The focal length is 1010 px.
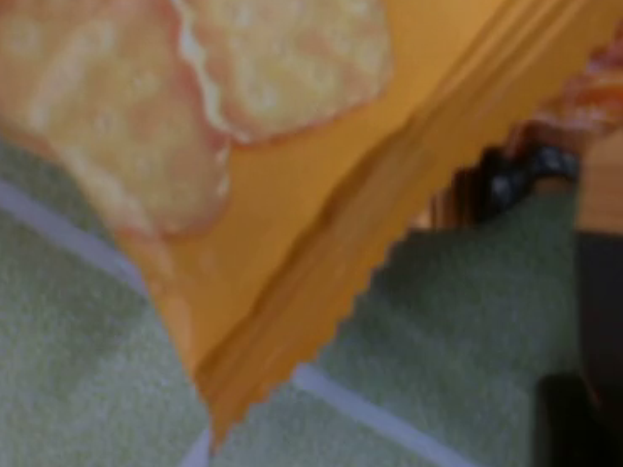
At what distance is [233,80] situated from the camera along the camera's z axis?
0.099 metres

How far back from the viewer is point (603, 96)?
104 mm

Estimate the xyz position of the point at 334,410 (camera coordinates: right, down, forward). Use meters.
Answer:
(0.003, 0.023, 0.135)

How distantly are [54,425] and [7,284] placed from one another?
20 mm

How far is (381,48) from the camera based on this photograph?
0.097m

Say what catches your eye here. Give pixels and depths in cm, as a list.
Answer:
- orange cracker pack (233, 36): 9.8 cm

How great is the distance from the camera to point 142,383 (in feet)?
0.444

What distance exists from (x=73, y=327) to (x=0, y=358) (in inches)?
0.40

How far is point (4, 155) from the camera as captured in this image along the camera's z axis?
130 mm

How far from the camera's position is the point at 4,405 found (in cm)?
13.7

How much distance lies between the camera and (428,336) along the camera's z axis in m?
0.131

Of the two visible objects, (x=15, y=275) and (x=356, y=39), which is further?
(x=15, y=275)

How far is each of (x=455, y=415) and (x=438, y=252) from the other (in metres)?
0.022

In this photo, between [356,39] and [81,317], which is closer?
[356,39]

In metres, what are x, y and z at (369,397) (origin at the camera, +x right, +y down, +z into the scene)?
(0.008, 0.021, 0.134)

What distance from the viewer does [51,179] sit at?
130 mm

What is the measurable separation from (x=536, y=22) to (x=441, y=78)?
0.41 inches
